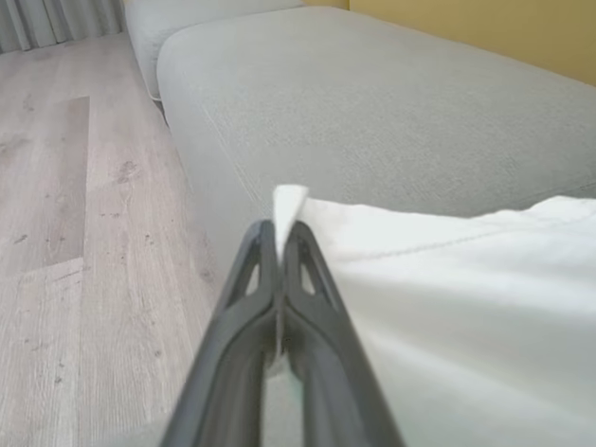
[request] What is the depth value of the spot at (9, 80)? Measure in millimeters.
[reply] 2247
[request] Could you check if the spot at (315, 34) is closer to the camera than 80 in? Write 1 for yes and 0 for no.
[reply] 1
